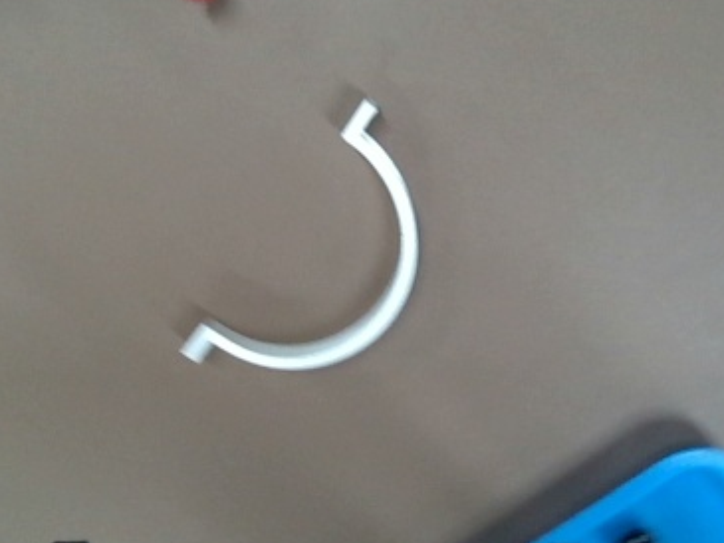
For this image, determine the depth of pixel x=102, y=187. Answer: Approx. 49.1 cm
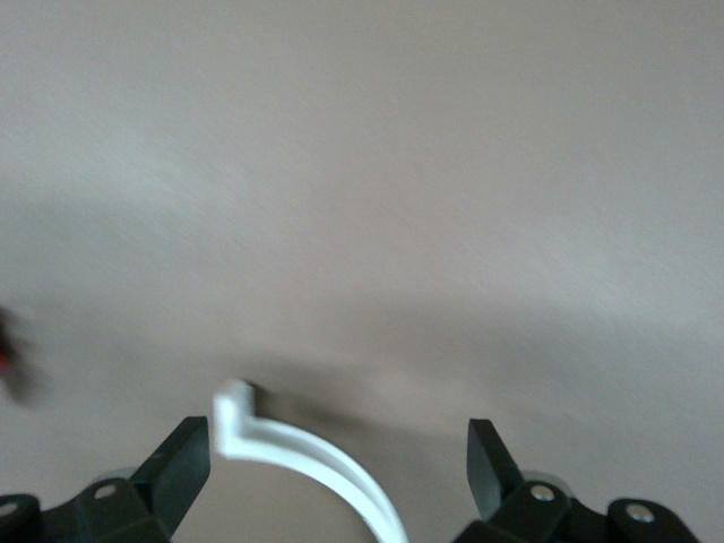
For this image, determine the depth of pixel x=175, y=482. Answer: Approx. 12.5 cm
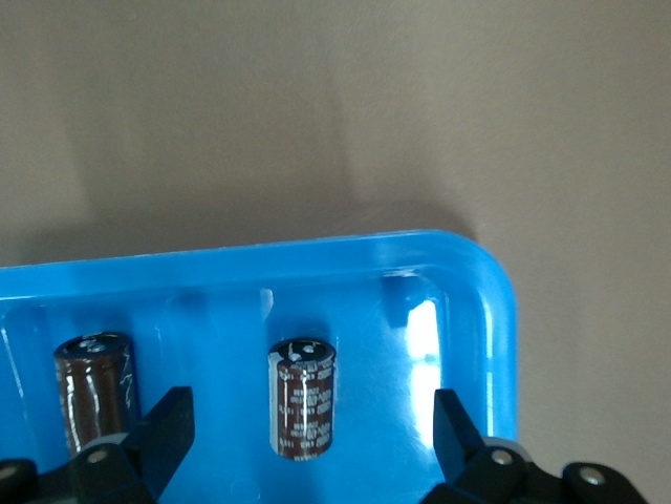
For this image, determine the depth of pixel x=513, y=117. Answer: Approx. 17.4 cm
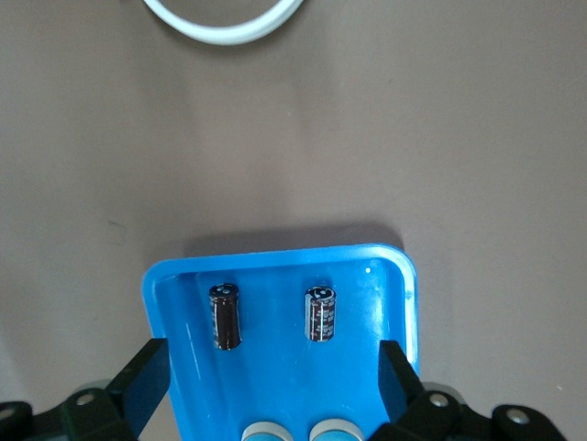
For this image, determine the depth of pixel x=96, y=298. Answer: Approx. 39.2 cm
